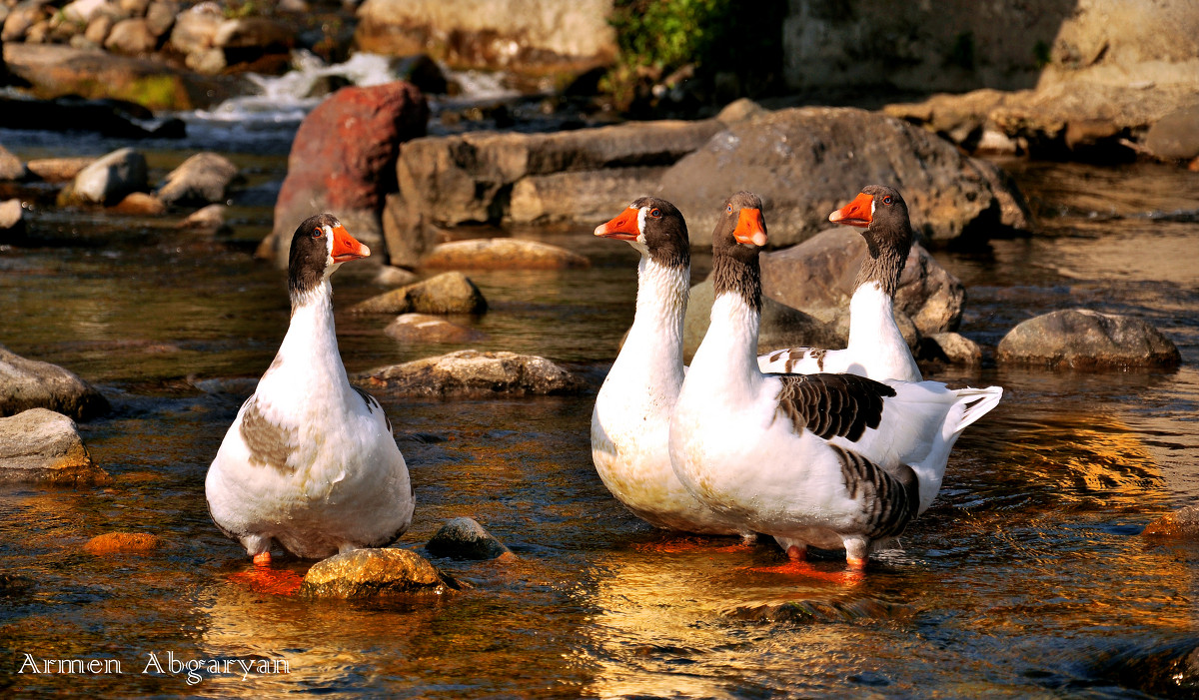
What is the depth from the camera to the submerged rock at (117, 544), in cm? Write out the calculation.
Edge pixels: (84, 545), (161, 542)
True size parallel to the image plane ≈ 36.9 cm
Size in pixels = √((161 − 84)² + (545 − 542)²) = 77 px
Focal length ≈ 1270 px
Depth = focal length × true size ÷ size in pixels = 1270 × 36.9 ÷ 77 = 608.6 cm
